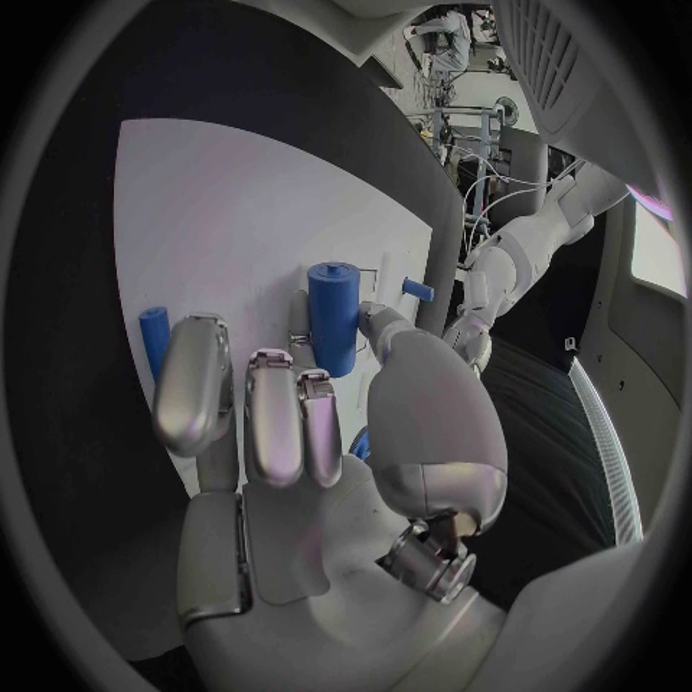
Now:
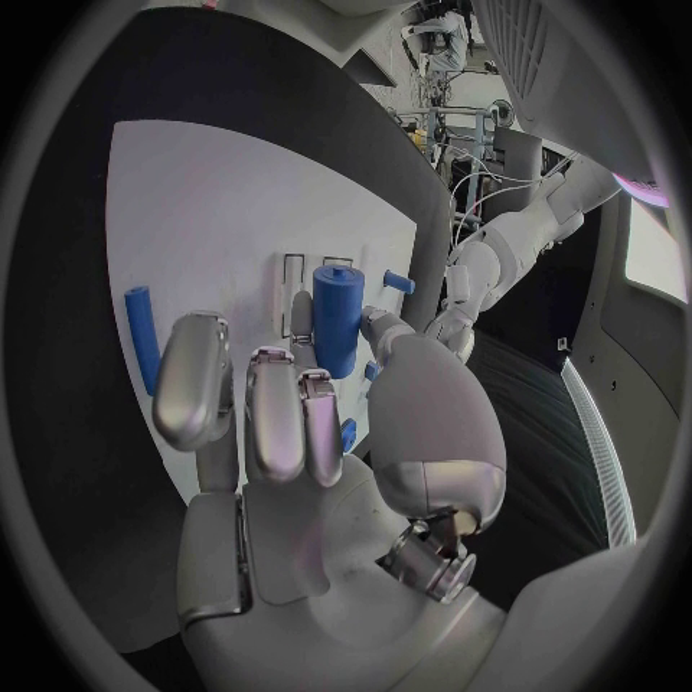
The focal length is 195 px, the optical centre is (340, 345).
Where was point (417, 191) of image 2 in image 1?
[431, 194]
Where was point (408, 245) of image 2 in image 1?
[424, 251]
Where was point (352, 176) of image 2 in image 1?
[370, 180]
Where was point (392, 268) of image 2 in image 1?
[410, 275]
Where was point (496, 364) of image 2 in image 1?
[506, 366]
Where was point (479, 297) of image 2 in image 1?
[496, 303]
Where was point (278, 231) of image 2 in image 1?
[296, 240]
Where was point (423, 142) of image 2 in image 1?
[429, 143]
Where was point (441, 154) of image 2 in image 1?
[447, 155]
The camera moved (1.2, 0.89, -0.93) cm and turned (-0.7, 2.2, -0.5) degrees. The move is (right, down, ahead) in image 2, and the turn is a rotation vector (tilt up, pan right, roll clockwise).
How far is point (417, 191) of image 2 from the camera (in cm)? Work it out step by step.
In image 1: (431, 194)
Lens distortion: too large to triangulate
Depth by eye ≈ 28.9 cm
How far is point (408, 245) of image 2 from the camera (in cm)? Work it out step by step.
In image 1: (424, 251)
Lens distortion: too large to triangulate
Depth by eye ≈ 31.3 cm
